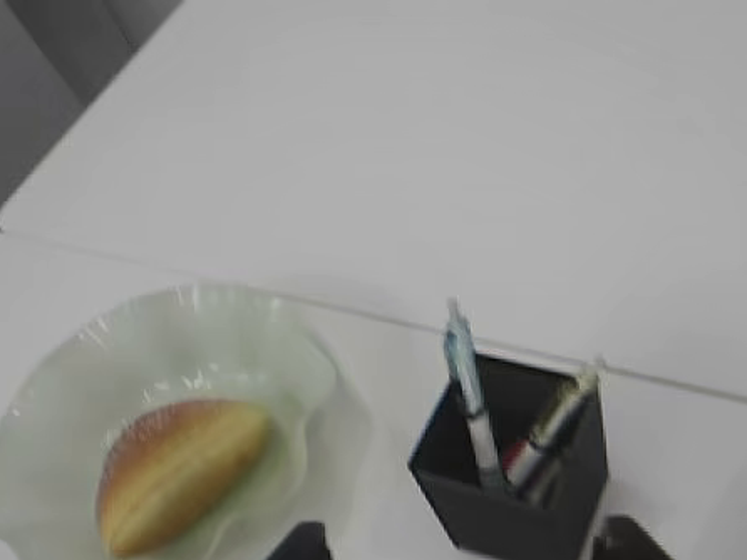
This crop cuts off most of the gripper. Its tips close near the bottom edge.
In the left-right direction, how far is the pen holder at pixel x=538, y=537 from the fingers? Use centimeters. Positive means left.
=> -4
Would the gripper still be short of the pen holder at pixel x=538, y=537 after advancing 30 cm in the direction it points? (Y/N)
=> N
